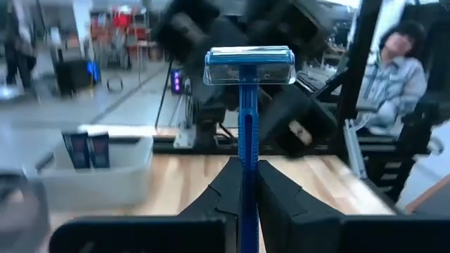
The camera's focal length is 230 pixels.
Question: I need the distance between the fingertips and the blue razor near <247, 105>.
1. 1.7 cm
2. 3.1 cm
Answer: 2

